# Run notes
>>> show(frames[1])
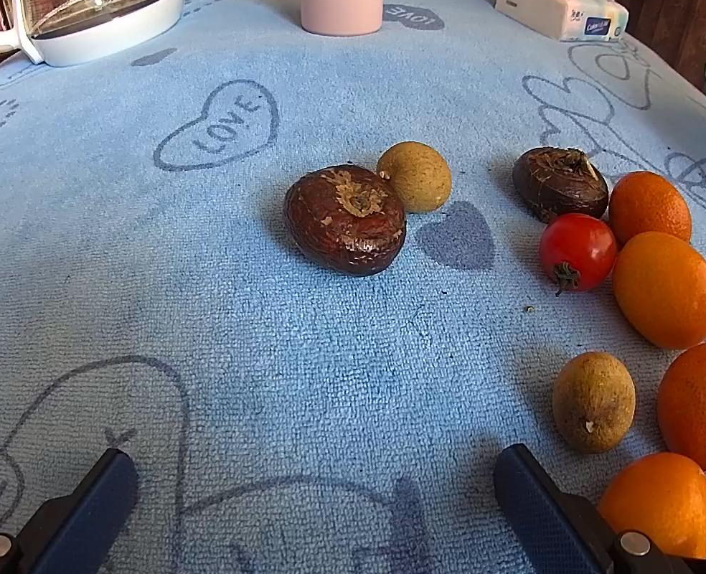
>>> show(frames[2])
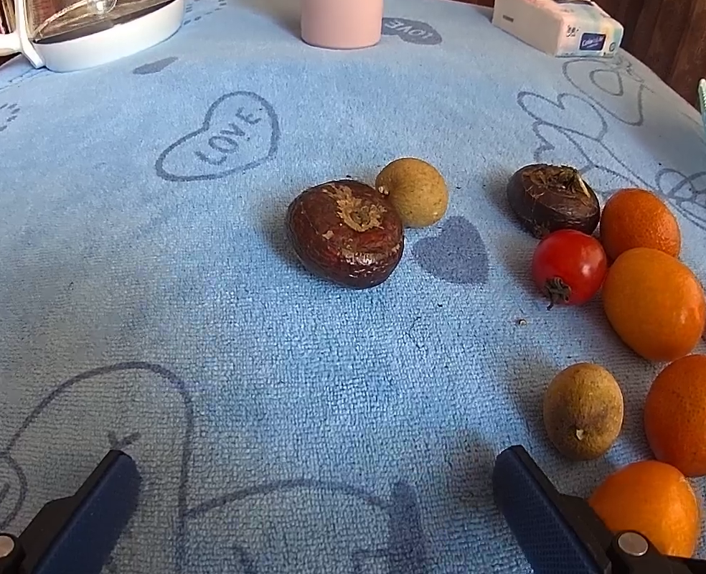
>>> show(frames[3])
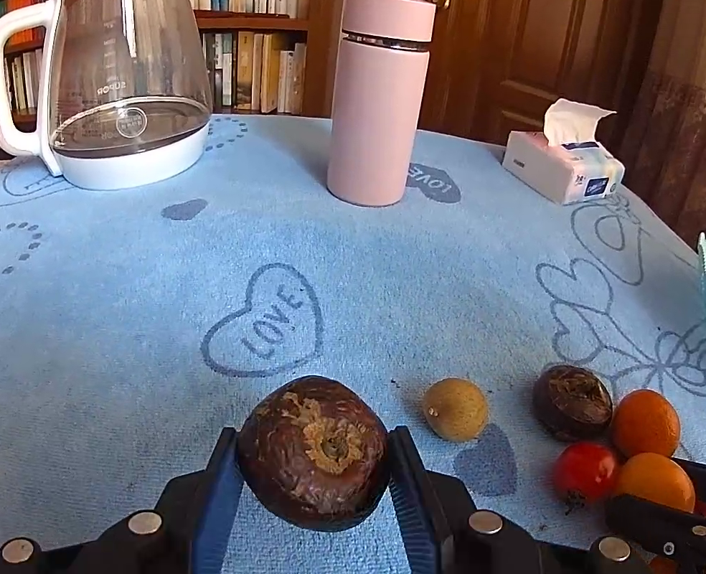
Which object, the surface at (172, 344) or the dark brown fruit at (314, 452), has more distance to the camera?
surface at (172, 344)
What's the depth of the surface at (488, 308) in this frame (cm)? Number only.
25.8
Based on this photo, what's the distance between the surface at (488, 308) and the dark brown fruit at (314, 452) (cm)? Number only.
18.3
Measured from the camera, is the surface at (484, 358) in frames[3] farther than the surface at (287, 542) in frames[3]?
Yes
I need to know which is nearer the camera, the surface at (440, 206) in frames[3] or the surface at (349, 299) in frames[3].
surface at (349, 299) in frames[3]
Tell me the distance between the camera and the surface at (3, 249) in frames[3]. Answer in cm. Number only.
22.5
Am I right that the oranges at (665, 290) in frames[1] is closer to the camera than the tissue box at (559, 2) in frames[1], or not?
Yes
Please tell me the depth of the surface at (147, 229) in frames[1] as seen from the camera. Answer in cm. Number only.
15.5
